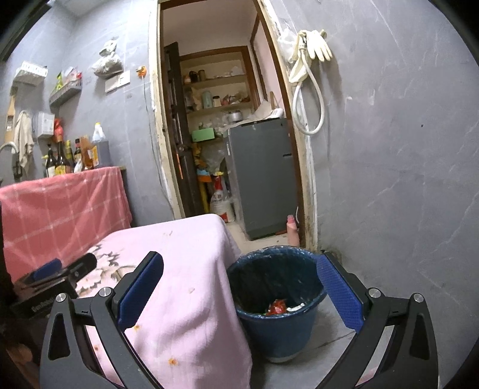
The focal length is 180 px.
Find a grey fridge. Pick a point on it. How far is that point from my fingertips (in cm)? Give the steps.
Where the fingertips would meet: pixel (239, 250), depth ≈ 12.9 cm
Grey fridge: pixel (260, 168), depth ≈ 125.6 cm
Forward = object depth − fingertip depth = 125.6 − 12.9 = 112.7 cm
Right of the fingertips ≈ 15.6 cm
Down from the fingertips ≈ -25.4 cm
Distance = √(forward² + right² + down²) = √(112.7² + 15.6² + (-25.4)²) = 116.6 cm
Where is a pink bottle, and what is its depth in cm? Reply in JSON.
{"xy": [292, 229], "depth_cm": 111.1}
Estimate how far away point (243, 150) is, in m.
1.218
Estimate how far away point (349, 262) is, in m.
0.781
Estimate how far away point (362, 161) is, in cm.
60.1
